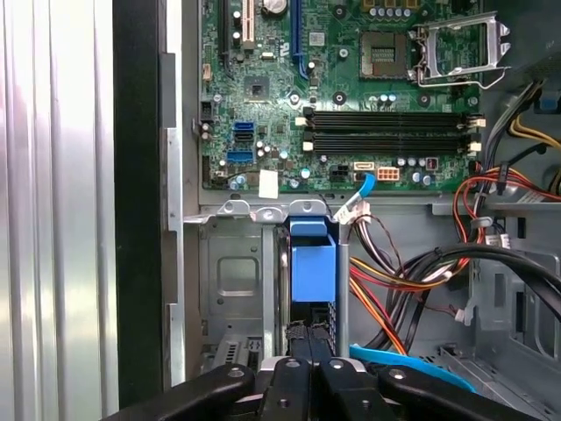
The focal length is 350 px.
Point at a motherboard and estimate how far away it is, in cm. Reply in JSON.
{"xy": [312, 98], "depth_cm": 29.8}
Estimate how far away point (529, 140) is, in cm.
31.5
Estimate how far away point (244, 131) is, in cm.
29.3
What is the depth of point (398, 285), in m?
0.25
